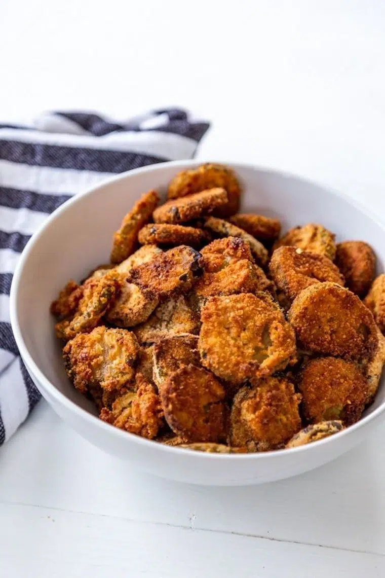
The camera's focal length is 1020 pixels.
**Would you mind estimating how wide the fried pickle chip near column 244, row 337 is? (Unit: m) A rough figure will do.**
0.04m

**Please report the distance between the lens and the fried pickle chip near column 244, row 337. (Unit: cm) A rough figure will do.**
43cm

